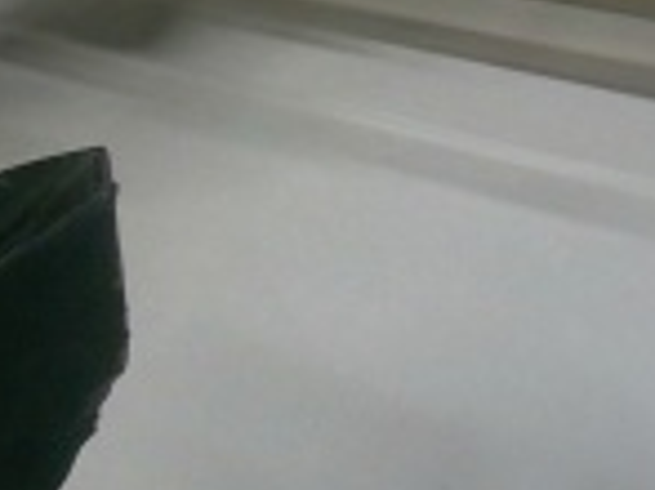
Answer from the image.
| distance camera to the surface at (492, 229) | 19.6 centimeters |
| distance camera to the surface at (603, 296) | 17.8 centimeters |
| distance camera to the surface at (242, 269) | 20.7 centimeters |
